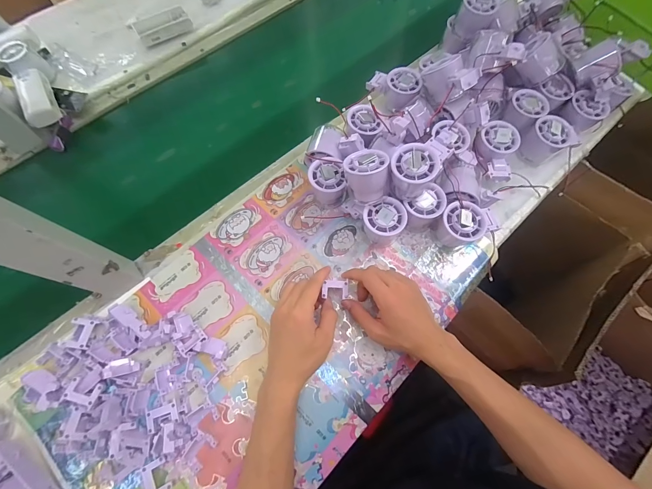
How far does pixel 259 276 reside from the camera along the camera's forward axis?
1.393 ft

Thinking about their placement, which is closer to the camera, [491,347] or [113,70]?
[113,70]

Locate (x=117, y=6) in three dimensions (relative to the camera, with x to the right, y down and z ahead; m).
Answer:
(-0.451, -0.516, 0.646)

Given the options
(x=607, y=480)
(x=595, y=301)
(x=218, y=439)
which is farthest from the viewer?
(x=595, y=301)

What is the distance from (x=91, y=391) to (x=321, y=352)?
274 mm

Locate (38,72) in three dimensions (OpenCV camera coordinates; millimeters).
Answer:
(-496, -297, 514)

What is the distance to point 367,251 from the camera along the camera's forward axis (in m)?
0.443

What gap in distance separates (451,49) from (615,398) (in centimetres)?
106.9

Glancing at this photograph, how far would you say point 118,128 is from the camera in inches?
22.60

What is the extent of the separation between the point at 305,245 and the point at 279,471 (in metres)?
0.270

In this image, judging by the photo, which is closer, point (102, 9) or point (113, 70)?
point (113, 70)

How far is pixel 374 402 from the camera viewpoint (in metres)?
0.386

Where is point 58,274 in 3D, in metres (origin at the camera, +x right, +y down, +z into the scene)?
(-0.279, 0.031, 0.311)

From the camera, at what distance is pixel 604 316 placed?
1.857 ft

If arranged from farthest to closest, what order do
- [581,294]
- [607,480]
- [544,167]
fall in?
[581,294] > [544,167] > [607,480]

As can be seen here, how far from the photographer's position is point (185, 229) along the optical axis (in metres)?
0.454

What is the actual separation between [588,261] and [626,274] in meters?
0.075

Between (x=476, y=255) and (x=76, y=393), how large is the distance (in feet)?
1.797

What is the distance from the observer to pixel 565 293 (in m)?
0.738

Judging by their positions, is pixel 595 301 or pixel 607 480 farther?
pixel 595 301

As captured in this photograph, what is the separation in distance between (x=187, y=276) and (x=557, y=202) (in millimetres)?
800

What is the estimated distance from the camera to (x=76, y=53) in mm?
590

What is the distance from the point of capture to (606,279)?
2.144 feet
